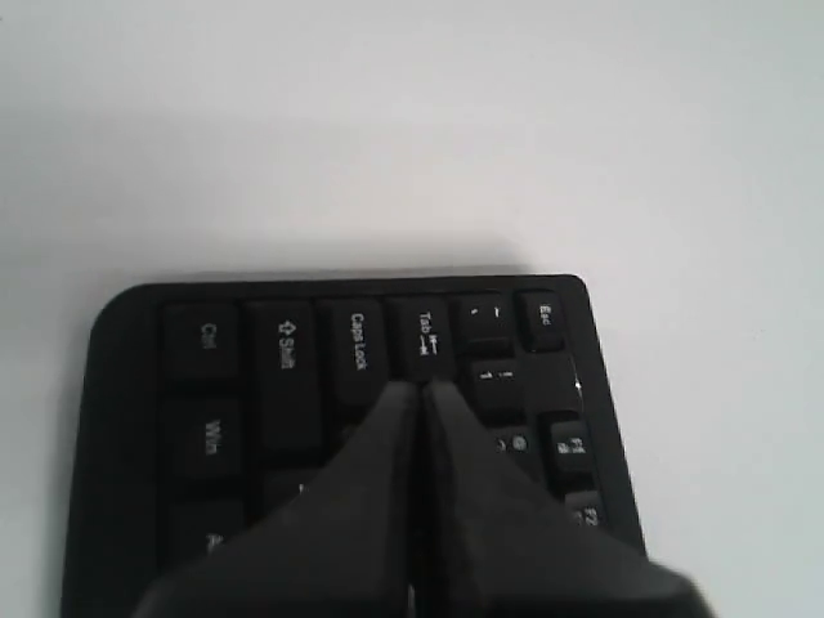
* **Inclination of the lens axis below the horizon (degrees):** 64
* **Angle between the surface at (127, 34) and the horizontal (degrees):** 0
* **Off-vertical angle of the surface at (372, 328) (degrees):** 88
